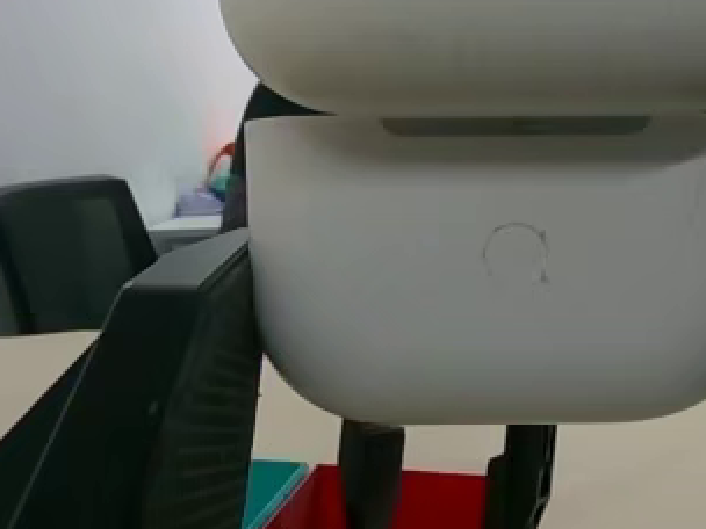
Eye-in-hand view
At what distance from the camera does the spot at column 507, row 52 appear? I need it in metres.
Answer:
0.071 m
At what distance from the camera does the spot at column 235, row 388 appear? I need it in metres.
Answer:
0.083 m
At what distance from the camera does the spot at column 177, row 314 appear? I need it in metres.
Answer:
0.077 m
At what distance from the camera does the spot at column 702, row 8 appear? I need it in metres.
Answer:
0.069 m
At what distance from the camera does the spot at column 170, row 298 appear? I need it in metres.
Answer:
0.079 m
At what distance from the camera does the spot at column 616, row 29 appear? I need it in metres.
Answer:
0.070 m
